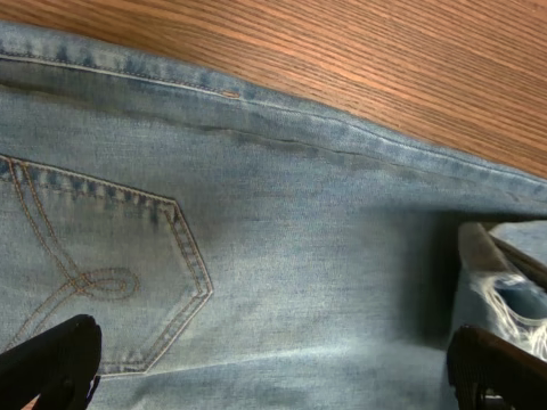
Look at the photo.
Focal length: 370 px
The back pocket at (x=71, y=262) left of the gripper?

Yes

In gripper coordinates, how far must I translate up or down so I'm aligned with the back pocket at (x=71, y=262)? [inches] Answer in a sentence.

Shift 2.5 inches down.

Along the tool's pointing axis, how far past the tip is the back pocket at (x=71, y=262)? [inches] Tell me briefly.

Looks like 4.8 inches.

